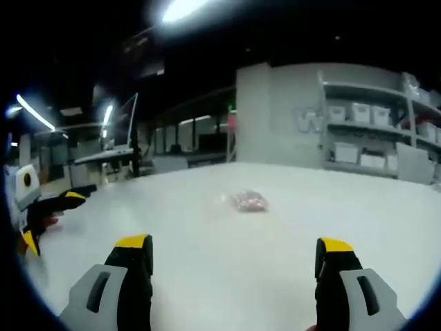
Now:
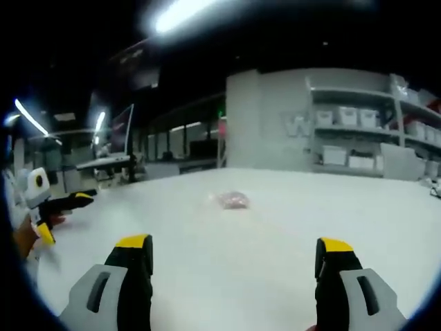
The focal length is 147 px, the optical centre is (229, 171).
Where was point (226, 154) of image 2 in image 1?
[236, 148]
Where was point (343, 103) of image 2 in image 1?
[356, 99]
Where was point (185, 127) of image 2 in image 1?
[194, 120]
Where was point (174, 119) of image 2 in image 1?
[181, 113]
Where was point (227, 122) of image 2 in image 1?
[237, 115]
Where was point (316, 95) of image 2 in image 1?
[329, 91]
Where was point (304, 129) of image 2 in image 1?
[316, 124]
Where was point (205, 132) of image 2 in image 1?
[215, 126]
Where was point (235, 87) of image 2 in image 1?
[245, 80]
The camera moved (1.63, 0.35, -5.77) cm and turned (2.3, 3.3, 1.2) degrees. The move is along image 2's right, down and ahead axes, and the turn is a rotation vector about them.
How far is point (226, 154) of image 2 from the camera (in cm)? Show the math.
Same point in image 1: (236, 148)
Lens distortion: small
Without the rotation = (236, 148) rotated by (-2.3, -3.3, -1.2) degrees = (227, 154)
Disparity in x = 227 − 226 = 1 px, too small to triangulate
Depth by eye ≈ 327.6 cm
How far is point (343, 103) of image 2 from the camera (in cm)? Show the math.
Same point in image 1: (356, 99)
Lens distortion: too large to triangulate
Depth by eye ≈ 183.1 cm
